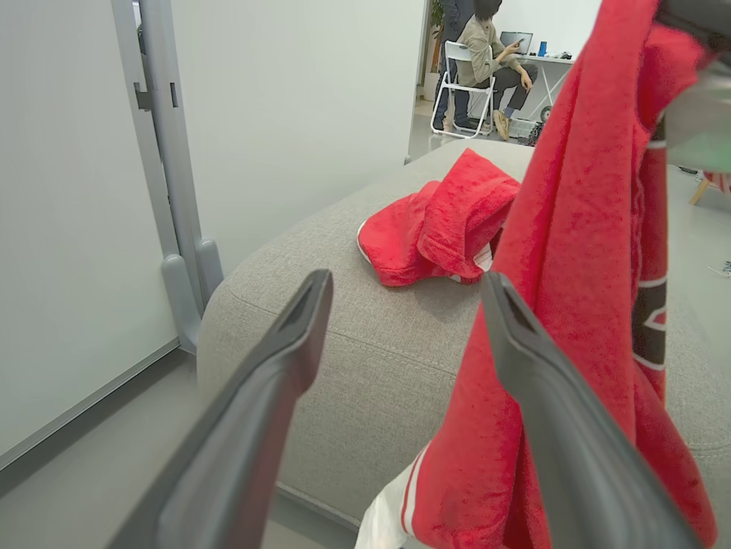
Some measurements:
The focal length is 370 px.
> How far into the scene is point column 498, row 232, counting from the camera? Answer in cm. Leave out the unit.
31.9
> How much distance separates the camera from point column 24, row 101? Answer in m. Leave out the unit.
0.399
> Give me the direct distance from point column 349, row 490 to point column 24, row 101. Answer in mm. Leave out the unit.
530
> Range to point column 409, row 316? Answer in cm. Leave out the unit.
33.9
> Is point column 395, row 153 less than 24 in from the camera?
no
